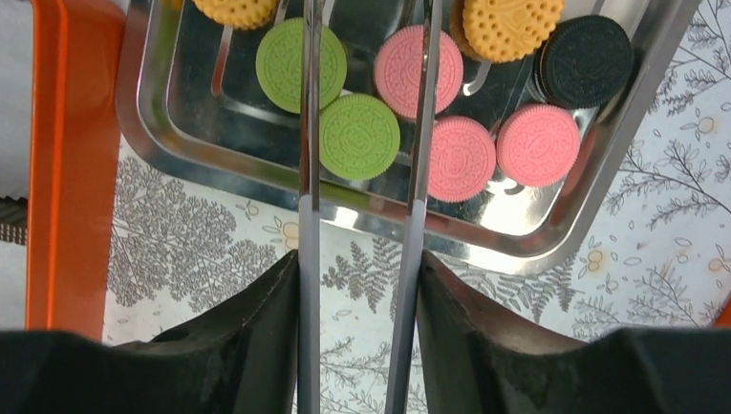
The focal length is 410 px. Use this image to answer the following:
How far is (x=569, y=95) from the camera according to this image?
0.208m

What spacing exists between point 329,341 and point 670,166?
0.226 meters

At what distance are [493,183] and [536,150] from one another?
28 millimetres

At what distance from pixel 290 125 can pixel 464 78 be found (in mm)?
95

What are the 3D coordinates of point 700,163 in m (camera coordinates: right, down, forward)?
(0.193, -0.025, 0.236)

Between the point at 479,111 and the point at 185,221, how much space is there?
0.172 m

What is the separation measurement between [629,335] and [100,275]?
26.1 centimetres

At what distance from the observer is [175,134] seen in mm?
215

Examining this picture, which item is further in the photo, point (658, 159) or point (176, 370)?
point (658, 159)

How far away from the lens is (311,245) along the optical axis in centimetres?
12.4

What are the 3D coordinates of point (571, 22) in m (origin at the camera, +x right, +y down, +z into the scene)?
(0.100, -0.089, 0.199)

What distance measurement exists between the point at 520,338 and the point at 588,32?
18.9 centimetres

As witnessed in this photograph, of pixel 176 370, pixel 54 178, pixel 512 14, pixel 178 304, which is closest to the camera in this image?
pixel 176 370

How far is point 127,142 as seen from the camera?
21.7 centimetres

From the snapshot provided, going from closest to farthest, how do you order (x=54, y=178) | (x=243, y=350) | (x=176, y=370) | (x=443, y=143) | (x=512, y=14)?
(x=176, y=370) < (x=243, y=350) < (x=54, y=178) < (x=512, y=14) < (x=443, y=143)

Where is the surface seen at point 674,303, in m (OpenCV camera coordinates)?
(0.196, 0.062, 0.262)

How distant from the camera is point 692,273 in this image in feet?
0.842

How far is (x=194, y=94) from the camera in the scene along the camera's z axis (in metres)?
0.211

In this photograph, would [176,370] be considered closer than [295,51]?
Yes

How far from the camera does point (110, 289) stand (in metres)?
0.240

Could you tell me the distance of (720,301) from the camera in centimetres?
26.3

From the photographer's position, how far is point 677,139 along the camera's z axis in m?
0.232

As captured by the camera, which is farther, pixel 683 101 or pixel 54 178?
pixel 683 101
